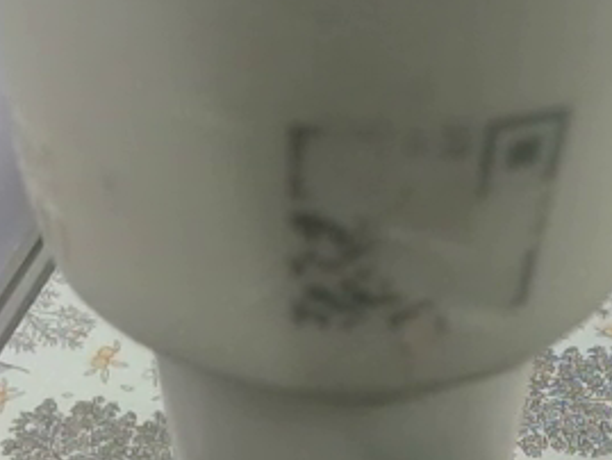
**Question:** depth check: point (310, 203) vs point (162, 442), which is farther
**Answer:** That would be point (162, 442).

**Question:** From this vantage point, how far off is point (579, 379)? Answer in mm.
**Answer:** It's about 489 mm away.

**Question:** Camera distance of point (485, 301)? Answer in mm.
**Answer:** Depth: 55 mm.

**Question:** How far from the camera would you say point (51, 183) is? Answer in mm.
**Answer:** It's roughly 59 mm from the lens.

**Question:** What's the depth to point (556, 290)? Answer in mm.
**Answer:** Roughly 56 mm from the viewpoint.

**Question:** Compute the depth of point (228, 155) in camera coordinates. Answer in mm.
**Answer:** That's 50 mm.

